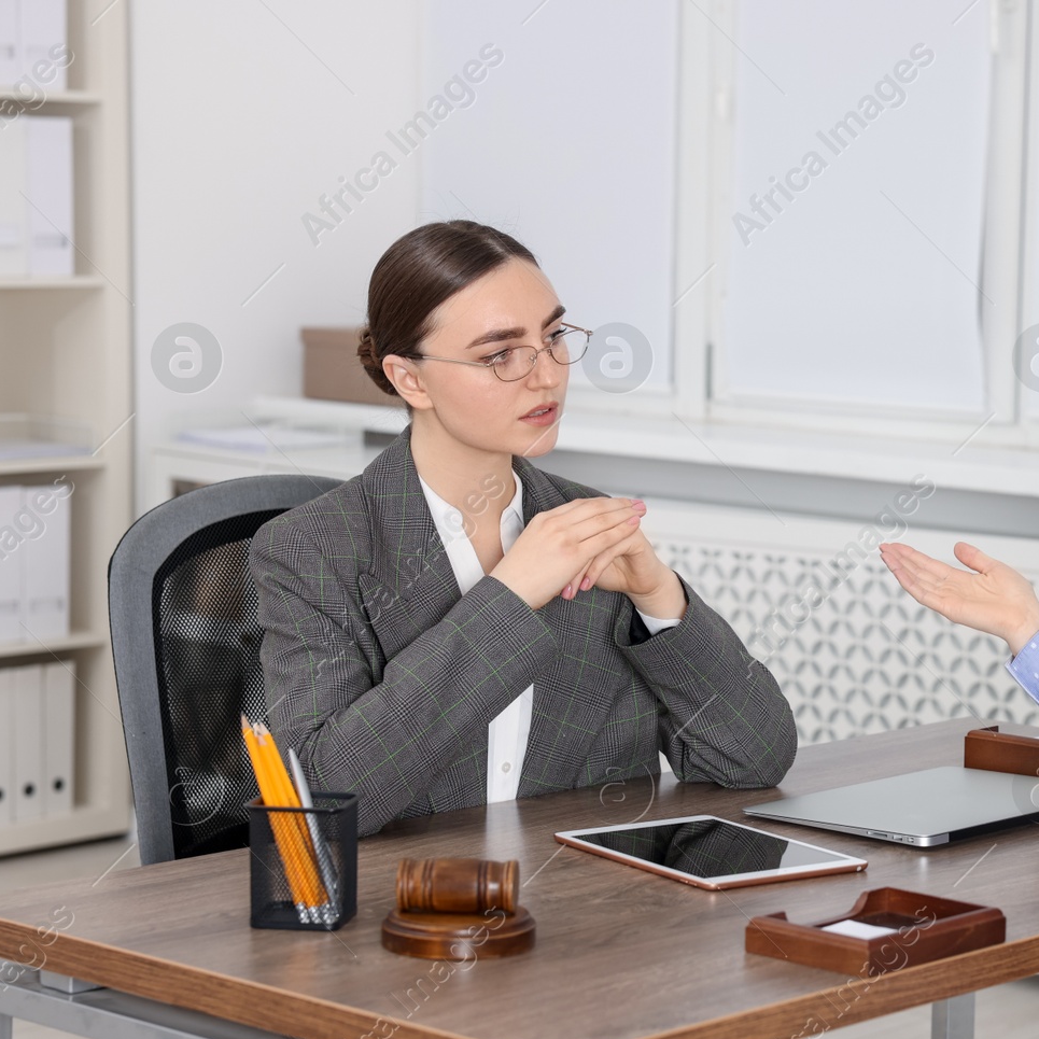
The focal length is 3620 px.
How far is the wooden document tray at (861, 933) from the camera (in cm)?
365.3
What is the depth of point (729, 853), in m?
3.930
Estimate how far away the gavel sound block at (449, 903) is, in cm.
366.1
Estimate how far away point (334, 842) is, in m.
3.690
